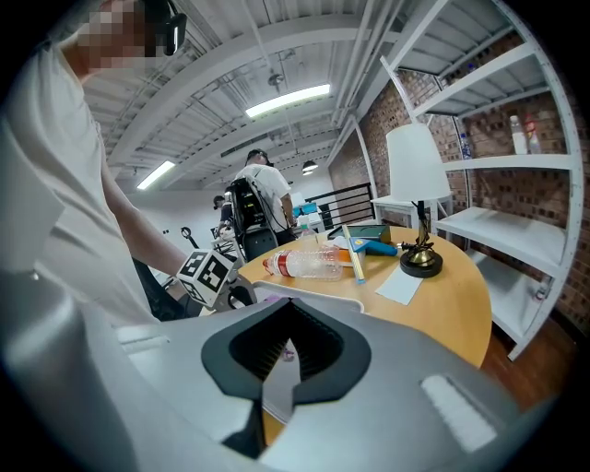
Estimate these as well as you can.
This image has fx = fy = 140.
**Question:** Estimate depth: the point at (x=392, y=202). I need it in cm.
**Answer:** 124.4 cm

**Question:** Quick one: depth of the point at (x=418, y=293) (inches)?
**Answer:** 9.8 in

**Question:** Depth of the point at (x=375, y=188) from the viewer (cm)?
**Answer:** 273.9 cm

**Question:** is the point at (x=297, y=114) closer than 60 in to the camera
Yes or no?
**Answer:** No

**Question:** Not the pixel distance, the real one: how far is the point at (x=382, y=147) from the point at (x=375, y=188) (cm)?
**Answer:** 91.9 cm

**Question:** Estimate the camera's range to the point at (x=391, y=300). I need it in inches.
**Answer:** 10.5 in

